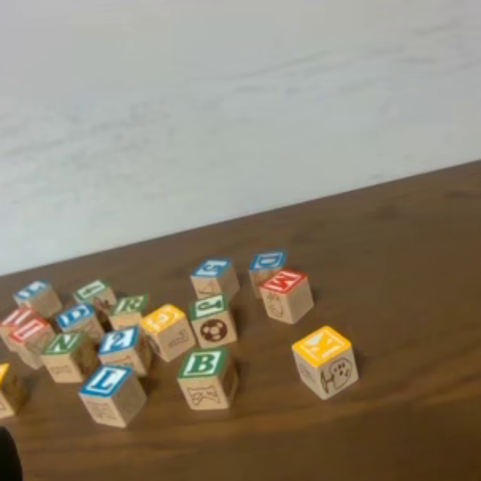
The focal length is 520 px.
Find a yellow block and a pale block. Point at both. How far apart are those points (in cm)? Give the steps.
Yellow block: at (326, 342), depth: about 33.3 cm
Pale block: at (286, 296), depth: about 40.1 cm
Difference in the image plane: about 3.7 cm
Depth difference = 40.1 - 33.3 = 6.8 cm
Straight-line distance = sqrt(difference in the image plane^2 + depth difference^2) = sqrt(3.7^2 + 6.8^2) = 7.7 cm
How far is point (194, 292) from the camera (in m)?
0.49
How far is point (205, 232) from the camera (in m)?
0.61
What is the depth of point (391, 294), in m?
0.41
